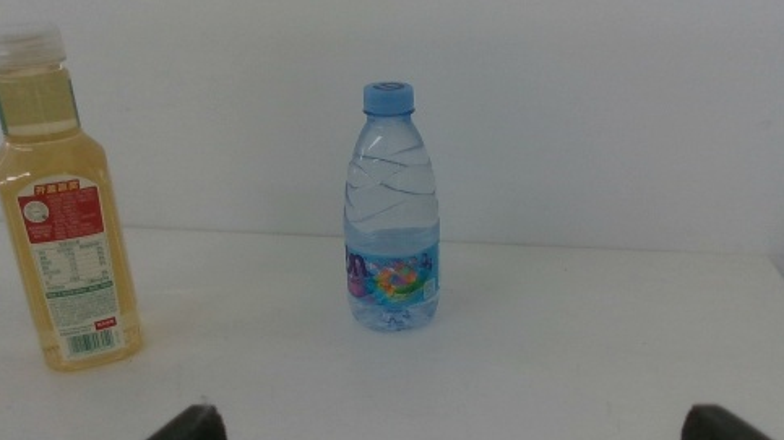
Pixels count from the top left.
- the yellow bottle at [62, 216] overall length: 20.1 cm.
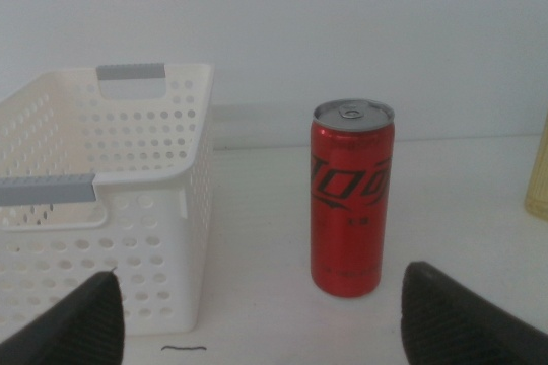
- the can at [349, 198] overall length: 15.2 cm.
